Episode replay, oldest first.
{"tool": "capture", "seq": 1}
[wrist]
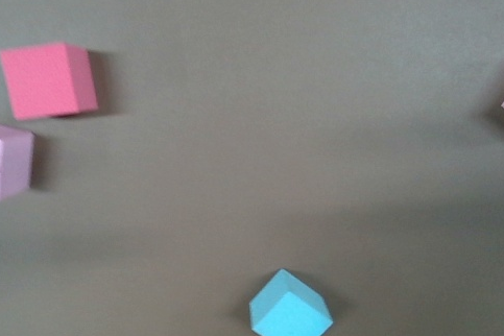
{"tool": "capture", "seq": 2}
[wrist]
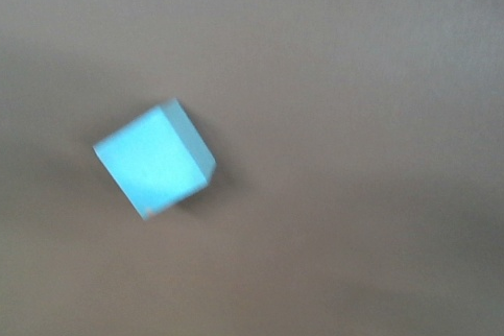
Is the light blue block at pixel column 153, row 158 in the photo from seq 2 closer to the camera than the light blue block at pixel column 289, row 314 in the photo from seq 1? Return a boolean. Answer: true
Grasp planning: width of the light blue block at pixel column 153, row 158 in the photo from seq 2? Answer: approx. 7.4 centimetres
